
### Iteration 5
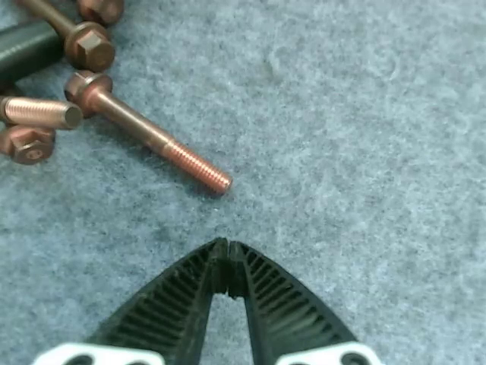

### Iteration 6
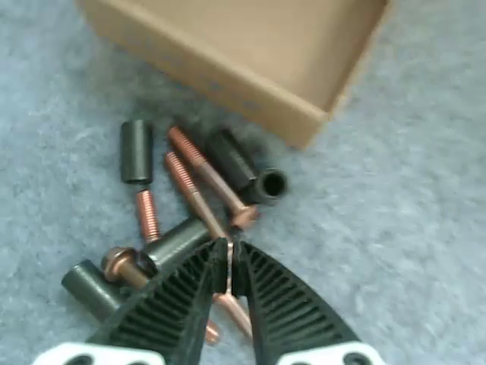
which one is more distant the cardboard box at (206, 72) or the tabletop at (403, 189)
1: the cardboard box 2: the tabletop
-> 2

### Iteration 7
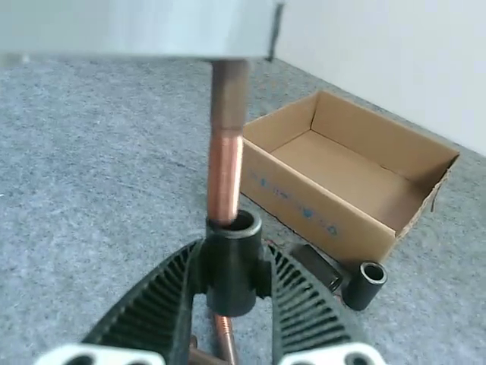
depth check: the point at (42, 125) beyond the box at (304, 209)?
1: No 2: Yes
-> 2
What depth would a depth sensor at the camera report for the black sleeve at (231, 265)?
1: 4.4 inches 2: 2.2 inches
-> 1
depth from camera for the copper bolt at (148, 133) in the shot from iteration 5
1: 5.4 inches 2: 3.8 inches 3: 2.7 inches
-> 1
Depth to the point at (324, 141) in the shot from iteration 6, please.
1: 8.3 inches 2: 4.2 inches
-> 1

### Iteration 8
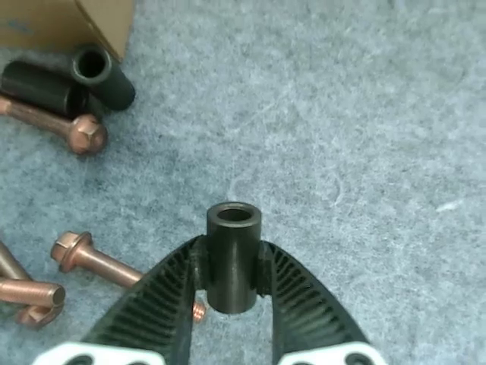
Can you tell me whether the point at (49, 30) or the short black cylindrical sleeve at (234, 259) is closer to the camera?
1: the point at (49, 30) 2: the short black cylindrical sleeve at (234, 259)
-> 2
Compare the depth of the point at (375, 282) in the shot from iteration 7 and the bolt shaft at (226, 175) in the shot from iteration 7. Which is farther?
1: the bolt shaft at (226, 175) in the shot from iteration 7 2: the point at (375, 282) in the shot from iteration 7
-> 2
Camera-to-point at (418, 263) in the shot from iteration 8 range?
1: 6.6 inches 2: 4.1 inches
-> 1
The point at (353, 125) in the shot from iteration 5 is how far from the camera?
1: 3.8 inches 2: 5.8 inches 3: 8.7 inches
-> 2
